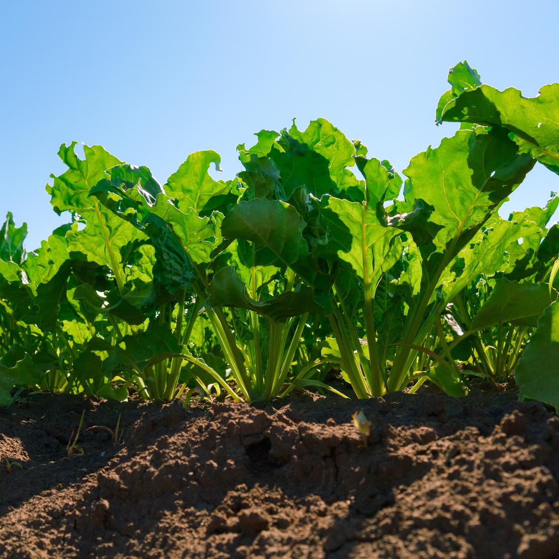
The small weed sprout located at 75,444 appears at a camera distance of 1.04 m.
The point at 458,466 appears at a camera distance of 0.70 m.
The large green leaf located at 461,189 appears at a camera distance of 0.95 m.
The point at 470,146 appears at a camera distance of 0.93 m.
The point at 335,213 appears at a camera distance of 0.95 m.
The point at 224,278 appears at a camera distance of 0.93 m.
